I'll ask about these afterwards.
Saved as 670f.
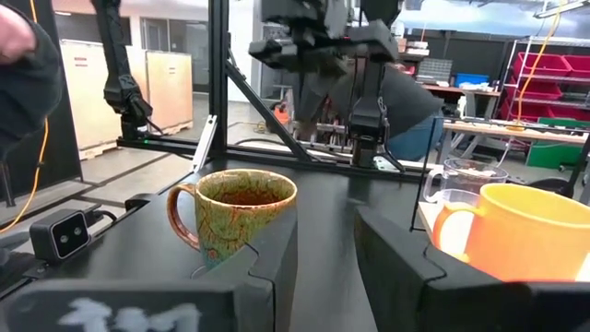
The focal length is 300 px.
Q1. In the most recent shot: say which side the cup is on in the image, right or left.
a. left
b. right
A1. b. right

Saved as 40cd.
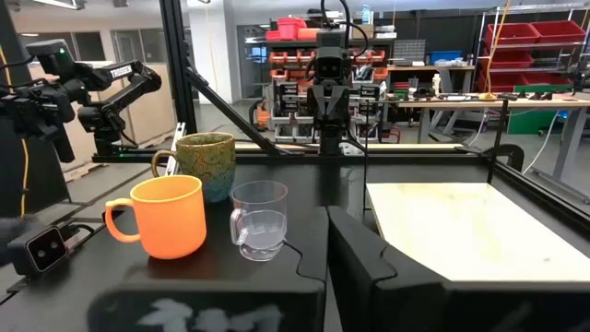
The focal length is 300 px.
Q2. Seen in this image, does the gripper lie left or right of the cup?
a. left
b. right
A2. b. right

